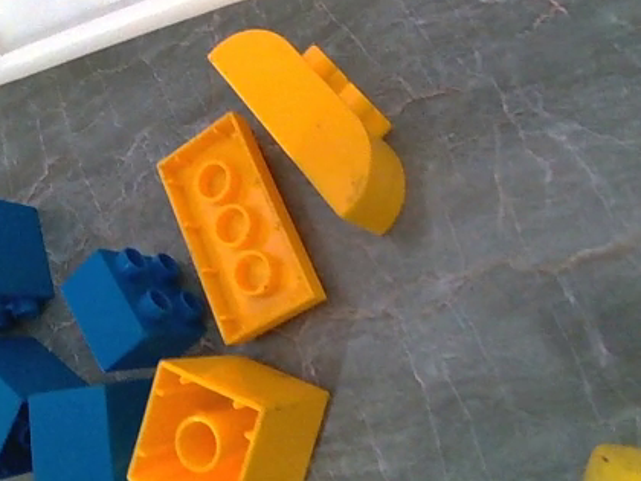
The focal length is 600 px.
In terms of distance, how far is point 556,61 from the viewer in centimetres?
16.0

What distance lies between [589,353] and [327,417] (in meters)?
0.071

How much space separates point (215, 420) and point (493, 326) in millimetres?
75

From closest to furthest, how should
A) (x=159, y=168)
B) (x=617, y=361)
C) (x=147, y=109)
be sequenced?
(x=617, y=361), (x=159, y=168), (x=147, y=109)

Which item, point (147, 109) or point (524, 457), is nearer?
point (524, 457)

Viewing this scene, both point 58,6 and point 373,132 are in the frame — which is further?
point 58,6

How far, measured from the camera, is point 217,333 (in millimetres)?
189

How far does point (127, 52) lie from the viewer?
221 mm

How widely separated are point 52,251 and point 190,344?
76 millimetres

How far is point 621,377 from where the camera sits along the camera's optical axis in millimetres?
144

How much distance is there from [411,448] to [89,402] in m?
0.092

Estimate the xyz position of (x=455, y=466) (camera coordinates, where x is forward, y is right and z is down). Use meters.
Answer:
(0.156, 0.035, 0.059)

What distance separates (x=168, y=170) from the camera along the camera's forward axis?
19.0 centimetres

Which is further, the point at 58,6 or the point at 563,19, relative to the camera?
the point at 58,6

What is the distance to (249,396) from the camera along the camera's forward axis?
0.449 feet

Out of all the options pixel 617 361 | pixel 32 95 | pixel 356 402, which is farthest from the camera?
pixel 32 95

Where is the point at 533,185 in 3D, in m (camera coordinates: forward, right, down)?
(0.158, 0.055, -0.014)

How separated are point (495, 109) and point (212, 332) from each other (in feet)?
0.352

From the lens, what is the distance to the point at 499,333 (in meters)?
0.156

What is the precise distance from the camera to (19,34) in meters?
0.191

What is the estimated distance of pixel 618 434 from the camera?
0.143 meters

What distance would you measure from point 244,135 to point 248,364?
0.223 ft

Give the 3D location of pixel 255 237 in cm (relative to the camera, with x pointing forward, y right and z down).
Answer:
(17.7, -1.9, -0.1)
